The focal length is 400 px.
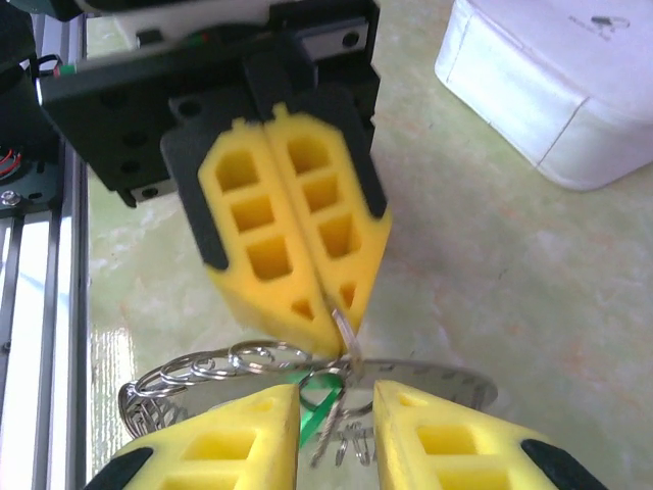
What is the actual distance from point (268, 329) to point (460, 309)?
0.255 m

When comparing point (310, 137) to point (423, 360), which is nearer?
point (310, 137)

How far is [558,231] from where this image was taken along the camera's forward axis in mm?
376

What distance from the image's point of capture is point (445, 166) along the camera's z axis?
41.3 centimetres

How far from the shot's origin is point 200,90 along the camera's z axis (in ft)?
0.369

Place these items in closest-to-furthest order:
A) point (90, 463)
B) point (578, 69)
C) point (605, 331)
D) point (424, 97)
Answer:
point (90, 463) < point (605, 331) < point (578, 69) < point (424, 97)

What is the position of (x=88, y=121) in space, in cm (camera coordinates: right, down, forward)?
(-6.6, -3.4, 10.7)

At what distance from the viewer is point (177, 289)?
0.317 metres

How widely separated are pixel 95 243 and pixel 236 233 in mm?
294

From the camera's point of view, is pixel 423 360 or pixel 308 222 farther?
pixel 423 360

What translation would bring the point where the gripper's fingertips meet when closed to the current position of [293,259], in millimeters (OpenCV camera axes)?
(-11, -33, 8)

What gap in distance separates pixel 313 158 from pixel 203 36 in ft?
0.165

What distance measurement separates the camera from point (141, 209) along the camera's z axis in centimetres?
35.6

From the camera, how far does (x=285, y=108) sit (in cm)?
10.6

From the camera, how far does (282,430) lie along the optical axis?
7.1cm

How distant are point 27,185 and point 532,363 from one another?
455 mm

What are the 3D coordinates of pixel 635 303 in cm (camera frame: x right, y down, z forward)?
(26.3, 5.0, 33.8)

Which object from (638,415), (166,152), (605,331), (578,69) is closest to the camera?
(166,152)

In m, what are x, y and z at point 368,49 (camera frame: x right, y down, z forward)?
(0.014, -0.069, 0.140)

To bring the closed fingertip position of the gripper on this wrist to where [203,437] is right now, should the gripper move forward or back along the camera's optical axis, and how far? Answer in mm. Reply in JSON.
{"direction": "back", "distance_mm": 23}

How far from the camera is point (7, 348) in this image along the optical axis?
0.285 m

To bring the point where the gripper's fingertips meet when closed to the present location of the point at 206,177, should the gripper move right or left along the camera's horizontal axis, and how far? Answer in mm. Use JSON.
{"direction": "left", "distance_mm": 32}

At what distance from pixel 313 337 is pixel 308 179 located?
0.041 meters

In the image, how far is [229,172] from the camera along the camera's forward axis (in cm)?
10.3

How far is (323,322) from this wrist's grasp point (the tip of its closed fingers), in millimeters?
19

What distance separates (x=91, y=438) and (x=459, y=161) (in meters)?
0.397

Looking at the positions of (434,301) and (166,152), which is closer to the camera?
(166,152)
